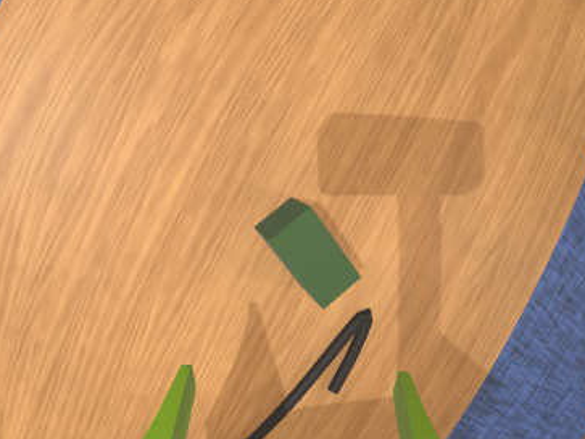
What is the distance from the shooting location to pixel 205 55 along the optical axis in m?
0.19

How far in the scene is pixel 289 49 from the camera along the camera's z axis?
19.6 cm

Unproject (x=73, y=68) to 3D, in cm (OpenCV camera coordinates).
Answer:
(-9.6, -6.6, 16.9)

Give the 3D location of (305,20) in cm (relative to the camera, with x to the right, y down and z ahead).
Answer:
(0.5, -9.5, 19.6)

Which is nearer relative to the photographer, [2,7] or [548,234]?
[2,7]

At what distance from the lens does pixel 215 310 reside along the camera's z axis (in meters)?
0.21

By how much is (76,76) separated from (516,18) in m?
0.25

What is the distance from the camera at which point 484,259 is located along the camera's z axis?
10.06 inches

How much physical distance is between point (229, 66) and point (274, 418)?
0.18 metres

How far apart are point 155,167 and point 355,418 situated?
0.18m

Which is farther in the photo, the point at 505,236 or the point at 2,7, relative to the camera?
the point at 505,236

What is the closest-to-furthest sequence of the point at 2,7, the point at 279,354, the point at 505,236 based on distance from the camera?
1. the point at 2,7
2. the point at 279,354
3. the point at 505,236

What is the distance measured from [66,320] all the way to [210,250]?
0.256 ft

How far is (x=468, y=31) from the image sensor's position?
223 mm

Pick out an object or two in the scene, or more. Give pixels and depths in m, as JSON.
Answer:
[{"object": "block", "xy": [308, 250], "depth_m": 0.187}]

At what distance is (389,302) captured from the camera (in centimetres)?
23.9

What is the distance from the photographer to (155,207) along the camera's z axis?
0.19 meters

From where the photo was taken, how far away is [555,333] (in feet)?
0.97
